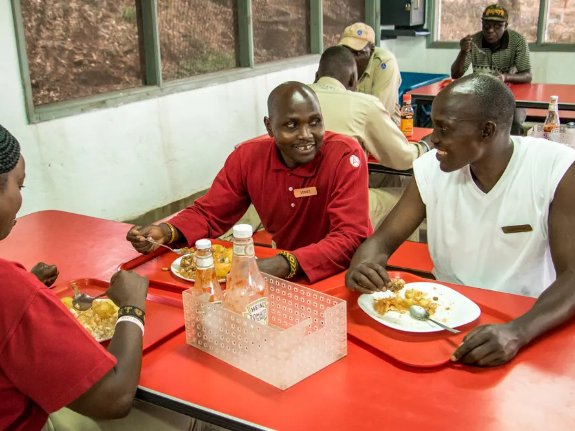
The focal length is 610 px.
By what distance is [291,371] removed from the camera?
1431 mm

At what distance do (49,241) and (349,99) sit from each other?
1.83 metres

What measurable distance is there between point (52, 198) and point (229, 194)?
6.19 feet

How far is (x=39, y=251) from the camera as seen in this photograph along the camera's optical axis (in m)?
2.35

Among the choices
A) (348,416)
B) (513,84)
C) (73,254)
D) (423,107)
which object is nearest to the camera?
(348,416)

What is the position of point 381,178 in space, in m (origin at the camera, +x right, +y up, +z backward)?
(0.66, 0.26, -4.28)

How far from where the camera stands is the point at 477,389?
141cm

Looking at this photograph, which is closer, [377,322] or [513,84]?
[377,322]

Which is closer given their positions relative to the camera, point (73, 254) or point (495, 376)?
point (495, 376)

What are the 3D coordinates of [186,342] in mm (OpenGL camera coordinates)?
(-277, -350, -1671)

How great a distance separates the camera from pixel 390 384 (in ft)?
4.71

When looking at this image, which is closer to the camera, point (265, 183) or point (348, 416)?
point (348, 416)

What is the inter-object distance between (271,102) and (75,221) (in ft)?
3.36

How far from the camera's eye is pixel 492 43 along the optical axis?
6.14 metres

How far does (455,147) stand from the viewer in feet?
6.54

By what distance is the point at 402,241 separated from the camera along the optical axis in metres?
2.23

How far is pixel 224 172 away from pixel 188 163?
8.36 feet

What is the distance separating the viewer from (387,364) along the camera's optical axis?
1520 mm

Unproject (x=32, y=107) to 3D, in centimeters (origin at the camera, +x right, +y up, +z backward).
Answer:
(-159, 67, -378)

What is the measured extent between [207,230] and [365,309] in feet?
3.10

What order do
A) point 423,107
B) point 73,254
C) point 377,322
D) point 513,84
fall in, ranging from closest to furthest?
point 377,322 < point 73,254 < point 513,84 < point 423,107

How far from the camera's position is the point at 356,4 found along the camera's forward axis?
7536 mm

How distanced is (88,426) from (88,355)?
2.05 feet
